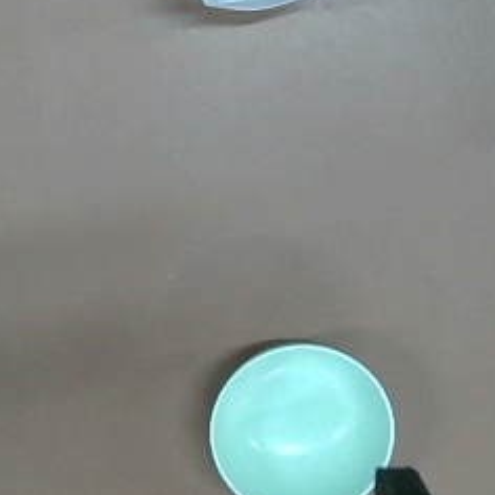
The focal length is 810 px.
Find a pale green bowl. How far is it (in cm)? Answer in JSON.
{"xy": [303, 418], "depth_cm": 63.9}
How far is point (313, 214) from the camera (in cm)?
62.5
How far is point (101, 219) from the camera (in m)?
0.63
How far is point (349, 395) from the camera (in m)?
0.63
